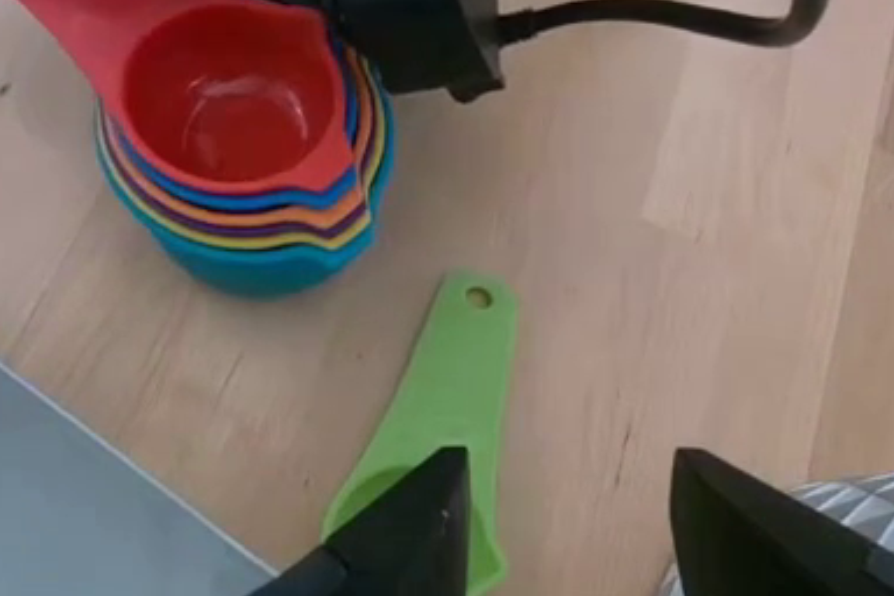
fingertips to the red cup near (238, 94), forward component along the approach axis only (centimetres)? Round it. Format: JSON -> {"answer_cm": 13}
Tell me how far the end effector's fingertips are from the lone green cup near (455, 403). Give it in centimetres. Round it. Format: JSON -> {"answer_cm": 15}
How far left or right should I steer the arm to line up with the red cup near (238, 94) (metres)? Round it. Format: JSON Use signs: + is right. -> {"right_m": -0.09}
